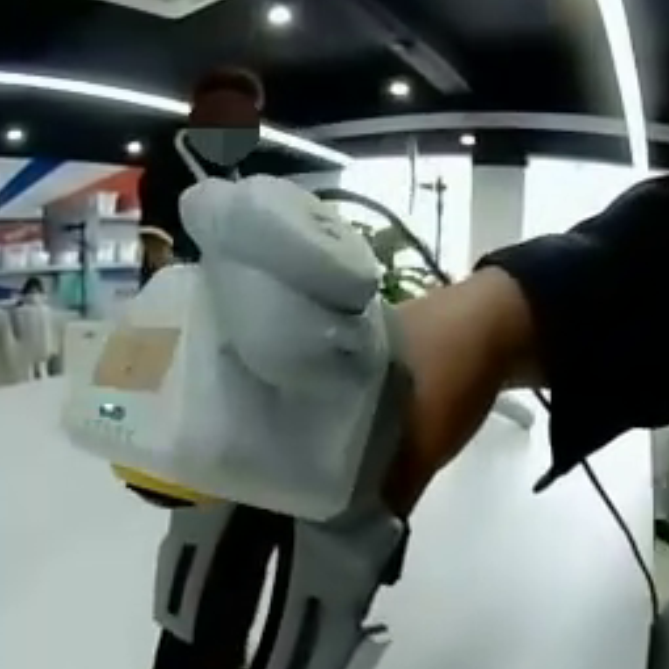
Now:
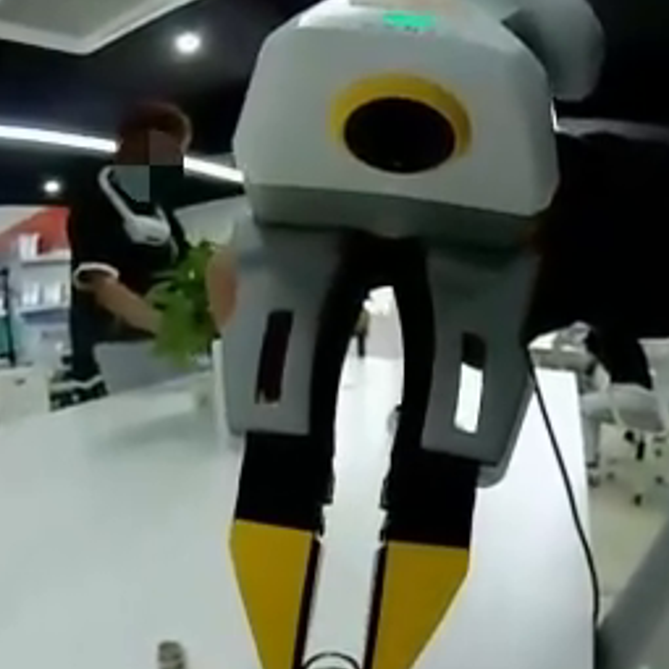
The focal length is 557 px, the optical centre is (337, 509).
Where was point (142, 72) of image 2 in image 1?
[233, 40]
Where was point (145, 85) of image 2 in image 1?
[234, 53]
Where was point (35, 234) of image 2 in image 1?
[114, 193]
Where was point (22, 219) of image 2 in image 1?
[102, 176]
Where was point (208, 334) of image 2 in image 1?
hidden
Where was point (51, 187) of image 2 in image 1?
[133, 147]
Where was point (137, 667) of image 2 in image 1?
hidden
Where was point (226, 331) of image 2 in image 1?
moved
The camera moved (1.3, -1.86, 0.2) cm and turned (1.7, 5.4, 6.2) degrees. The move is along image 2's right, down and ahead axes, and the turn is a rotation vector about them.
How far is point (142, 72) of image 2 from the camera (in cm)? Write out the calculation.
Match in image 1: (233, 40)
Lens distortion: too large to triangulate
Depth by eye: about 290.8 cm
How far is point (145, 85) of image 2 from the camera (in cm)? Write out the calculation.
Match in image 1: (234, 53)
Lens distortion: too large to triangulate
Depth by eye: about 308.2 cm
